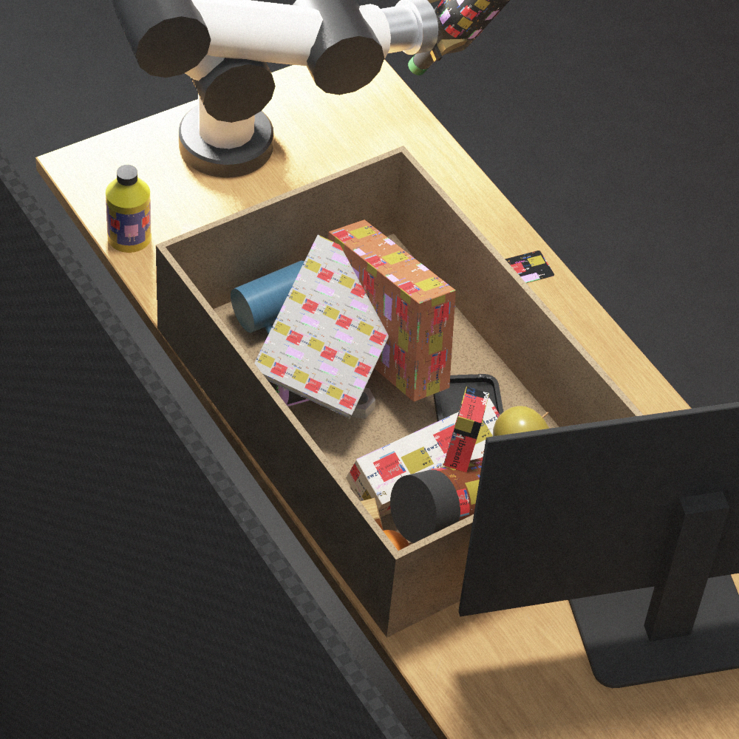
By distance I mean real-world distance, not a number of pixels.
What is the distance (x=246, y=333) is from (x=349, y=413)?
0.853 ft

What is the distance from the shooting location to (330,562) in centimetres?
285.0

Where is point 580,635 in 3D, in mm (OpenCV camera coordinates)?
(269, 338, 2795)

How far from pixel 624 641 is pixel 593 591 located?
0.108m

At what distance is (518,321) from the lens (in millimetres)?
3001

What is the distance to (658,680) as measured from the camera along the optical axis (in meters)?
2.757

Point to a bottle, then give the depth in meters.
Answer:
(458,26), 3.275 meters

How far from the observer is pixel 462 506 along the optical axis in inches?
108.35

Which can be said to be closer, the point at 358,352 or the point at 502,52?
the point at 358,352

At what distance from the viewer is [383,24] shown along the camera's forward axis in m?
3.196

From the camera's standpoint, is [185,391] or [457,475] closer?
[457,475]

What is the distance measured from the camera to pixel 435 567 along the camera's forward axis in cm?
272.1

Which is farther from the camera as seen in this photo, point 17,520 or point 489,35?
point 489,35

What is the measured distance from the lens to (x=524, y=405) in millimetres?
3037

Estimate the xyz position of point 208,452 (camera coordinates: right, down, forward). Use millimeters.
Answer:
(-162, 83, 2196)

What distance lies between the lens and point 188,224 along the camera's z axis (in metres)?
3.188

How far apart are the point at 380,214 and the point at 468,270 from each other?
0.621 feet

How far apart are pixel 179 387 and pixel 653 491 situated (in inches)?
69.67
